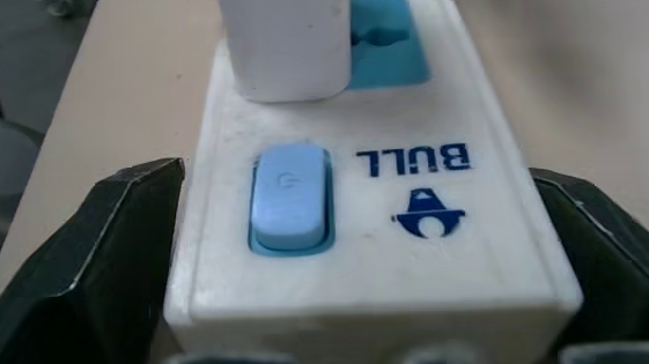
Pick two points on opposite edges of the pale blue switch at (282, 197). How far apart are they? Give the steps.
True span ≈ 1.1 cm
Edges: (252, 197), (325, 197)
Span in the image = 325 - 252 = 73 px
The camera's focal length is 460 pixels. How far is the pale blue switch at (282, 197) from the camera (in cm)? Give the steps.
Depth = focal length × true span / span in the image = 460 × 1.1 / 73 = 6.9 cm
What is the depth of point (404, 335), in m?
0.07
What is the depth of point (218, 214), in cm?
7.4
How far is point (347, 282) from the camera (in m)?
0.06
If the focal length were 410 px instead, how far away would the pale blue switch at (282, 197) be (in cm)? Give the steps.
Depth = focal length × true span / span in the image = 410 × 1.1 / 73 = 6.2 cm
